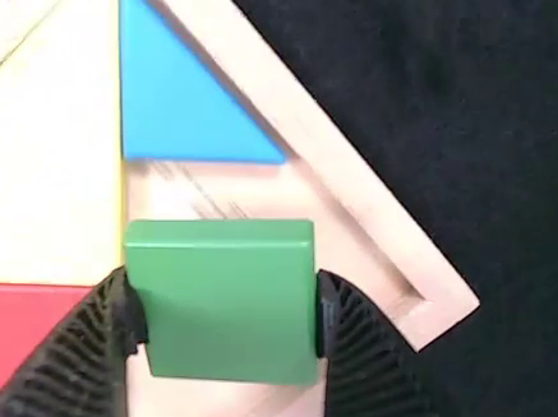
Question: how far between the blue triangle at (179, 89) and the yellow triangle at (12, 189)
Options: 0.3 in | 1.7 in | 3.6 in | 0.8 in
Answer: 1.7 in

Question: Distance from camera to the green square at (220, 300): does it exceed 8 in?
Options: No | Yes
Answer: No

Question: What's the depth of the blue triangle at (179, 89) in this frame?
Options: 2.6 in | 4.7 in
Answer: 4.7 in

